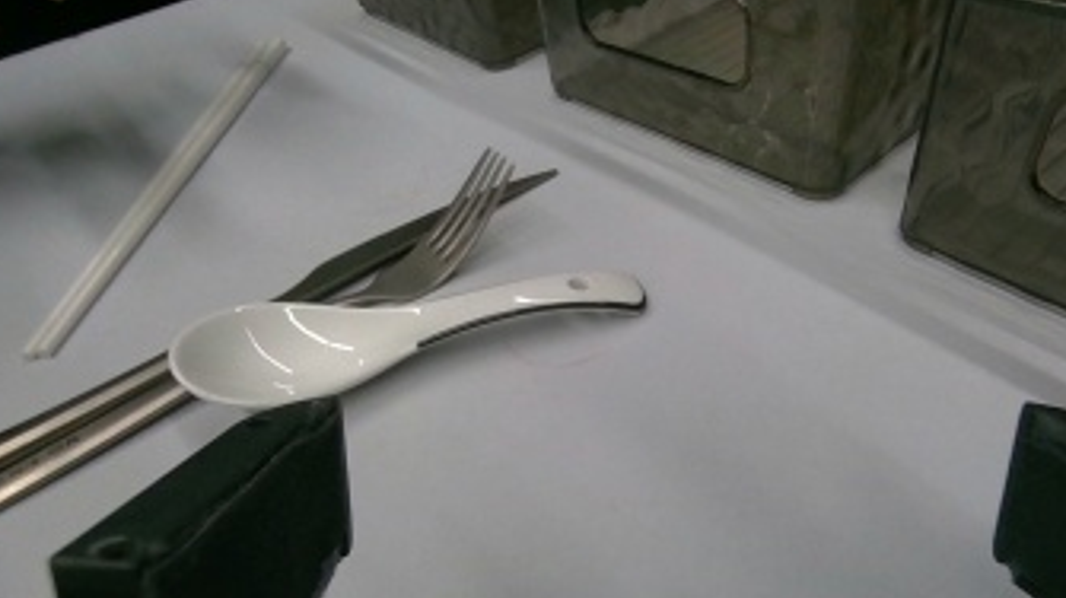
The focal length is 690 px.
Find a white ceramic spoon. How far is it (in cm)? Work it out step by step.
Pixel: (272, 354)
Edges: (175, 372), (633, 281)
Apparent span = √((633 - 175)² + (372 - 281)²) = 467 px
Real span ≈ 13.2 cm
Distance = focal length · real span / apparent span = 690 · 13.2 / 467 = 19.5 cm
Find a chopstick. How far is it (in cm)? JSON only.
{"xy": [224, 109], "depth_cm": 35.3}
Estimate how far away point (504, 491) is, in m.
0.176
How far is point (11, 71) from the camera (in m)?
0.434
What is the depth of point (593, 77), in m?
0.289
